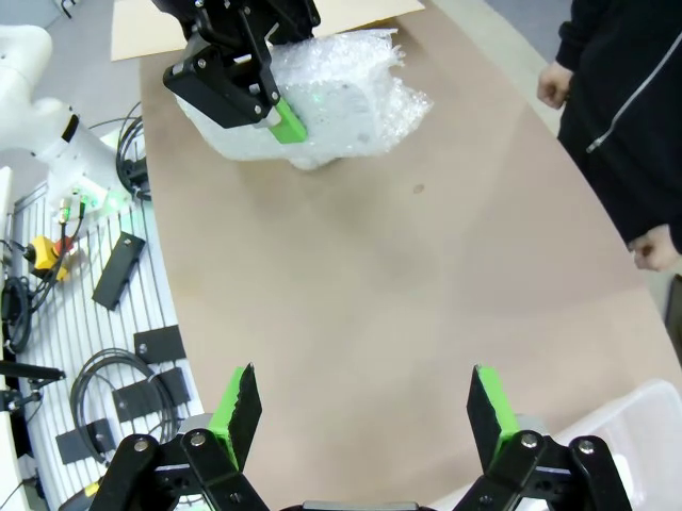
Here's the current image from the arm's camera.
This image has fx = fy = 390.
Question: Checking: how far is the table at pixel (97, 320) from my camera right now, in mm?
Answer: Its depth is about 637 millimeters.

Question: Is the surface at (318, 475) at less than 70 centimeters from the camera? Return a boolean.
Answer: true

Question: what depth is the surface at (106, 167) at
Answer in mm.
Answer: Around 672 millimeters.

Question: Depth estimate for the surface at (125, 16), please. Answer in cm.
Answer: I'd estimate 51.8 centimeters.

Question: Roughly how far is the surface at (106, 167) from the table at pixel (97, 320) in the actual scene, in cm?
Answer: 31.0 centimeters or so.

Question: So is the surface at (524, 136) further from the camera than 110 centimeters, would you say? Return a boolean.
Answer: false

